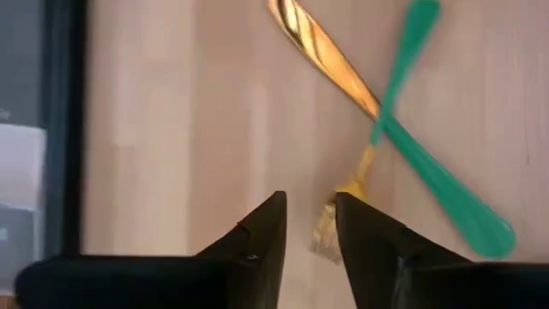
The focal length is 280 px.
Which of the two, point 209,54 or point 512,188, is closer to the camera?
point 512,188

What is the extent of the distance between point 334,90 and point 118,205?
194 mm

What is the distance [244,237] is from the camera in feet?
0.22

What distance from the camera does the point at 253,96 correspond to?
20.0 centimetres

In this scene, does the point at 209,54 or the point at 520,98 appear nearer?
the point at 520,98

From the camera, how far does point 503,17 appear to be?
162 mm

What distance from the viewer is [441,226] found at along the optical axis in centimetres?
16.6

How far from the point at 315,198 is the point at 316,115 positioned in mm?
56

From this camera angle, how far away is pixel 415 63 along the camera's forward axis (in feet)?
0.57

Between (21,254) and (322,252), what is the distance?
277 millimetres

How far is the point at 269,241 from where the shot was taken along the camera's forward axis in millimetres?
66

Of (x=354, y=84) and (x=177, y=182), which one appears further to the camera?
(x=177, y=182)

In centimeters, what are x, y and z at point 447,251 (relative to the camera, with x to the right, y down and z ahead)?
(3.8, 2.1, 6.1)

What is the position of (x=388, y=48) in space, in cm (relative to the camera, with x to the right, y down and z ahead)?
(7.2, -7.0, 17.7)

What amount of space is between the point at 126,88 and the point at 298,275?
7.91 inches

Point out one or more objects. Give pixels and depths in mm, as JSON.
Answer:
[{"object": "knife", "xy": [322, 47], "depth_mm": 186}, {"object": "fork", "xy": [360, 176], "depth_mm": 179}]

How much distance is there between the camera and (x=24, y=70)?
0.819 ft

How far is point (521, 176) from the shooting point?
0.16 metres
